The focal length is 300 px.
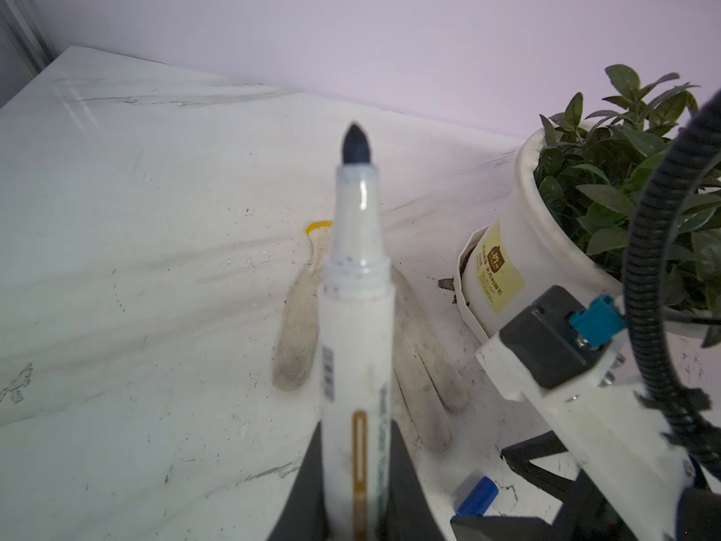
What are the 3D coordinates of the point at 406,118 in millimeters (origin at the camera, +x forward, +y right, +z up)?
(449, 68, 211)

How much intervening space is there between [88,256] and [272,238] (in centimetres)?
16.1

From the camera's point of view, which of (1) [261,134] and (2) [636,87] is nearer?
(2) [636,87]

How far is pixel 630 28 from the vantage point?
353 millimetres

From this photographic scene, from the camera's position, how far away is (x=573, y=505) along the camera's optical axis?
0.441 ft

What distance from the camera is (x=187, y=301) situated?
26.8 cm

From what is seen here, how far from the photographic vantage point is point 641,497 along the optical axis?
12.0cm

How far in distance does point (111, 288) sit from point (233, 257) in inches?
3.97

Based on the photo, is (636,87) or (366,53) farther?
(366,53)

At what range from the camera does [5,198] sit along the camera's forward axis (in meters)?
0.287

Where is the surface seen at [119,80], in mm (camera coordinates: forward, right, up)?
(391, -315, 231)

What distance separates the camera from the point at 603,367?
125 millimetres

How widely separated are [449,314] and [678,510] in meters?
0.194

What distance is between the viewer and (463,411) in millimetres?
259

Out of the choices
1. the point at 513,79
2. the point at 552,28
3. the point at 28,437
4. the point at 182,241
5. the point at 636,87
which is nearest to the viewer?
the point at 636,87

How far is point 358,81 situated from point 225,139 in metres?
0.196

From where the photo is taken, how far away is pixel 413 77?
41.4 centimetres
